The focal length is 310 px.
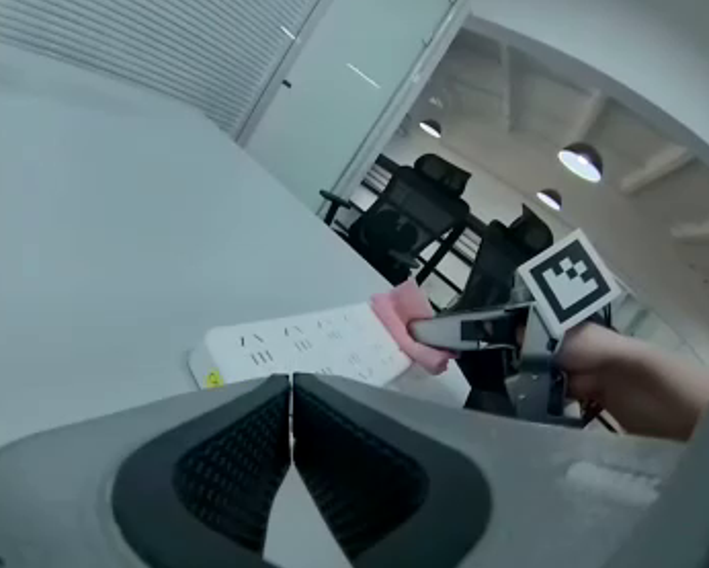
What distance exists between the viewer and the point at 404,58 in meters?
1.616

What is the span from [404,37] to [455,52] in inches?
106.21

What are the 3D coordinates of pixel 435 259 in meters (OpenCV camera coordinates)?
(0.515, -0.148, 1.973)

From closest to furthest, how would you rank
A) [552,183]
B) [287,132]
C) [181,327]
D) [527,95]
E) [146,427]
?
[146,427], [181,327], [287,132], [527,95], [552,183]

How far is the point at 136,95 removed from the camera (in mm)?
552

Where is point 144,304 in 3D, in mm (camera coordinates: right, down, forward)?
(-147, 20, 190)

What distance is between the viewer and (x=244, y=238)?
1.182 feet

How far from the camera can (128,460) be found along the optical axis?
0.053m

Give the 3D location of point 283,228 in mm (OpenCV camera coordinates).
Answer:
(-109, -85, 466)

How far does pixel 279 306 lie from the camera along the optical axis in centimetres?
30.0

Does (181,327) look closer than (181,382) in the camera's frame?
No

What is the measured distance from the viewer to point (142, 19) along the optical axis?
1.711ft

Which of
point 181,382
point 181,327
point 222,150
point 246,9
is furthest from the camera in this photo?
point 246,9

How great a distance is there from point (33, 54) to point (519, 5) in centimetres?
260.8

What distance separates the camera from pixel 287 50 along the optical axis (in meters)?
0.967

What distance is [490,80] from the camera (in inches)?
136.19

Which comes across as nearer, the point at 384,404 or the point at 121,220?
the point at 384,404

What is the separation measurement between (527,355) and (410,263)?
4.734 ft

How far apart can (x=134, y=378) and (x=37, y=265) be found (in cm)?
10.5

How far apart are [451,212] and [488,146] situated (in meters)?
3.261

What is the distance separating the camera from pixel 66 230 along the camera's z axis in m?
0.177

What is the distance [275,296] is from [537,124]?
467.8 cm

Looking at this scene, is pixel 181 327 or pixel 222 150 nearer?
pixel 181 327
